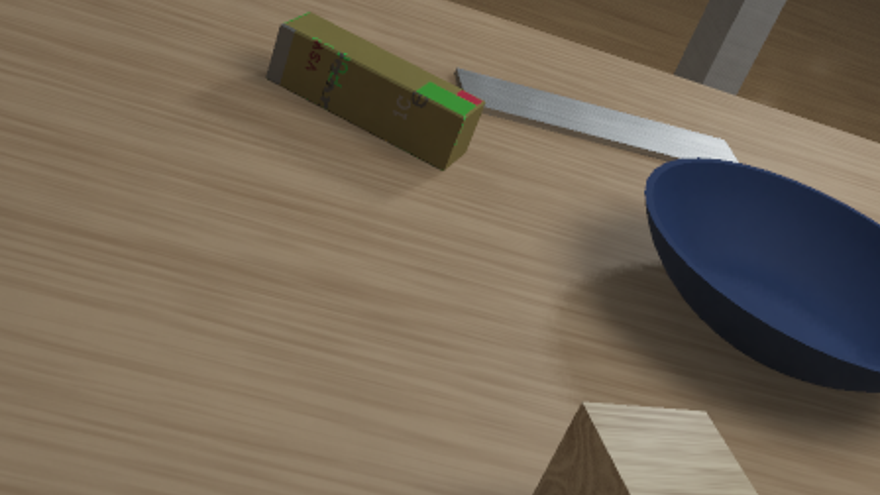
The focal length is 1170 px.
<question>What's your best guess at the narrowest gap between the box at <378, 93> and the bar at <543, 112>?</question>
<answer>4 centimetres</answer>
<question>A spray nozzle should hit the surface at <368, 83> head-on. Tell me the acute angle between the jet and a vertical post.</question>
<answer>89 deg</answer>
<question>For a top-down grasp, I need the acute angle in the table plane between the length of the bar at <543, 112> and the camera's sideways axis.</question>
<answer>8 deg</answer>
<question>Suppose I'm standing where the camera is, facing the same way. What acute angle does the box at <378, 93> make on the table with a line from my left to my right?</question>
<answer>23 deg</answer>
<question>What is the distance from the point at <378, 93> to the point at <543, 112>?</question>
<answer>10 centimetres</answer>
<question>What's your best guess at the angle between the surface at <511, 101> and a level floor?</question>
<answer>0 deg</answer>
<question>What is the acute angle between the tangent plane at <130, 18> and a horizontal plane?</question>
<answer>0 deg</answer>
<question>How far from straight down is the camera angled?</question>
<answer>60 deg</answer>
